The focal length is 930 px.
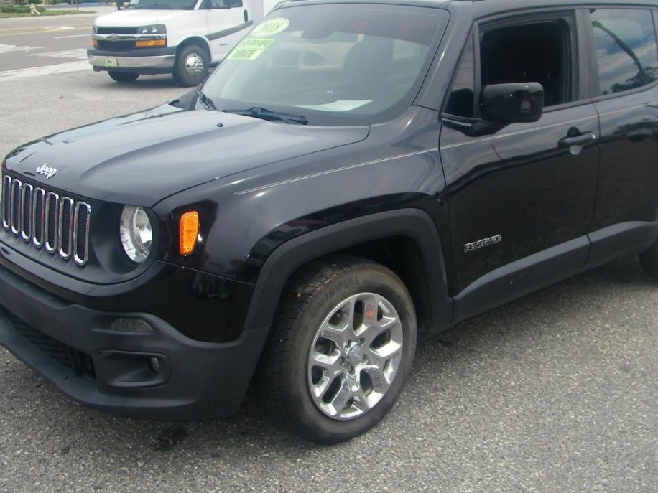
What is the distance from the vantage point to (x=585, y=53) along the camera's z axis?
4.66 meters

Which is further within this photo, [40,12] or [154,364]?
[40,12]

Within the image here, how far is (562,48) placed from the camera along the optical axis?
15.0 feet

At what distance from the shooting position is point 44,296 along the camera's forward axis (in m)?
3.59

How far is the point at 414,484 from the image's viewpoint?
11.4 feet

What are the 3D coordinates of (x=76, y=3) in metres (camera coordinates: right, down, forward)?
(-19.75, -19.13, 74.66)

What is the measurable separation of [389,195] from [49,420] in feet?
5.59

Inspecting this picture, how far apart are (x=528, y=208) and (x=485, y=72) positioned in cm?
66

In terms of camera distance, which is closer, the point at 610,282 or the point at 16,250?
the point at 16,250

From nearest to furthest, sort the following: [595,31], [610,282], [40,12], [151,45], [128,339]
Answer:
[128,339] → [595,31] → [610,282] → [151,45] → [40,12]

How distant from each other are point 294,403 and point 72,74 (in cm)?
1687

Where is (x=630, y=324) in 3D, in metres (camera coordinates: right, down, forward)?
(1.64, 0.43, 4.99)

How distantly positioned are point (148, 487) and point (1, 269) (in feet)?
3.75

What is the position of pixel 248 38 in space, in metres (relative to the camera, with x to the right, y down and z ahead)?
(-0.43, -1.12, 5.04)

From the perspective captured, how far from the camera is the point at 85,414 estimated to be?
403 centimetres

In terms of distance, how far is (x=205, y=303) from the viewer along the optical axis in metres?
3.29

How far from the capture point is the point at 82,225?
3.52 meters

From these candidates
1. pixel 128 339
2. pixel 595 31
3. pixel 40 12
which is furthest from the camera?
pixel 40 12

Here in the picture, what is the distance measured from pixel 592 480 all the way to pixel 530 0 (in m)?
2.30

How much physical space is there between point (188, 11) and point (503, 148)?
1333cm

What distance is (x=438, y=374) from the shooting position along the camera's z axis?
441 cm

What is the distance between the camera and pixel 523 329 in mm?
4945

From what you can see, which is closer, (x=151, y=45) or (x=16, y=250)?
(x=16, y=250)
